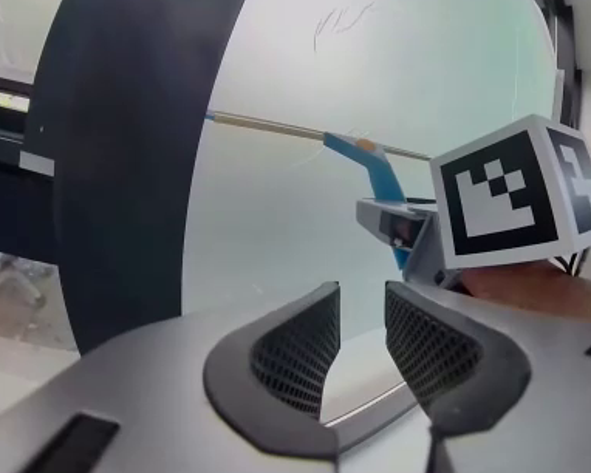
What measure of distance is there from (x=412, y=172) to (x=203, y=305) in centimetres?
36.9

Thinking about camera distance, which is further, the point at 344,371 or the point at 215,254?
the point at 344,371

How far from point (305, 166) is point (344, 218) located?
0.332ft

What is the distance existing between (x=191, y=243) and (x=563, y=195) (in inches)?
12.06

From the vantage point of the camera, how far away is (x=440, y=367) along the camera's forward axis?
7.5 centimetres

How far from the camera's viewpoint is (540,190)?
0.211ft

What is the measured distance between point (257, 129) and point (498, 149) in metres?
0.224

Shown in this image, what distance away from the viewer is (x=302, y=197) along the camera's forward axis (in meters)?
0.292

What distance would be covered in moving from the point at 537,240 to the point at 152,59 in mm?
295

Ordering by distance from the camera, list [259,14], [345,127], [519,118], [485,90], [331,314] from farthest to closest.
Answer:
[519,118]
[485,90]
[345,127]
[259,14]
[331,314]

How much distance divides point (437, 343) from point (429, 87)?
0.400 meters

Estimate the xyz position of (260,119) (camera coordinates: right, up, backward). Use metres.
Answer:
(-0.042, 0.121, -0.233)

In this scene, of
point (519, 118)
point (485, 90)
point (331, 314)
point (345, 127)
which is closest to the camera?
point (331, 314)

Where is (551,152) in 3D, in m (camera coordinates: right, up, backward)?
(0.112, 0.030, -0.060)

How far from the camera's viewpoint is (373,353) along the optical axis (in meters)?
0.530

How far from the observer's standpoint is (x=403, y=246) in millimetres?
173

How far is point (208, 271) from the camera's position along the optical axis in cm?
28.6

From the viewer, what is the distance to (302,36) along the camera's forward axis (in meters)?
0.202

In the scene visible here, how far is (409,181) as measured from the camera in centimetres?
36.0

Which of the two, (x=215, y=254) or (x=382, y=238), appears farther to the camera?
(x=215, y=254)

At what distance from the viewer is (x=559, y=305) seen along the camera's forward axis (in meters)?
0.083

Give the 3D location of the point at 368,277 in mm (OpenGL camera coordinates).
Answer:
(126, -76, -409)

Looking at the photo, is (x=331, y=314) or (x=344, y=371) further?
(x=344, y=371)
